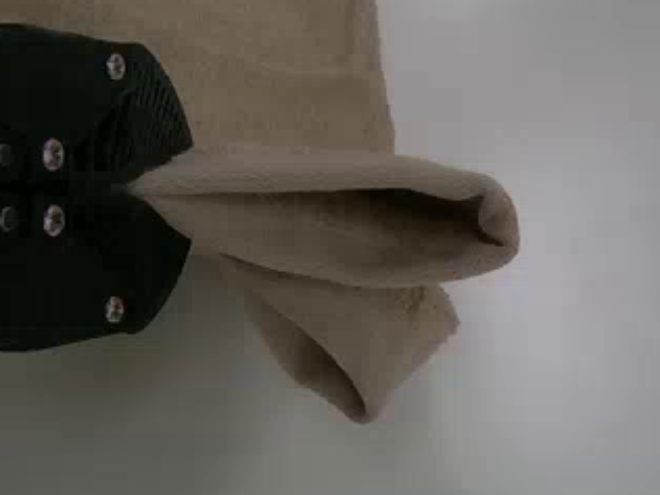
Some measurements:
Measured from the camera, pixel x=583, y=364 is thirteen inches away.
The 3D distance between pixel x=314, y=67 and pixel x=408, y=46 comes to three inches.
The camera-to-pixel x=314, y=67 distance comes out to fifteen inches.
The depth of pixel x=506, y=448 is twelve inches.
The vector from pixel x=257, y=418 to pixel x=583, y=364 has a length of six inches.
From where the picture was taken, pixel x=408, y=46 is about seventeen inches away.
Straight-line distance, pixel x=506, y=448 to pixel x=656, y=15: sixteen inches.
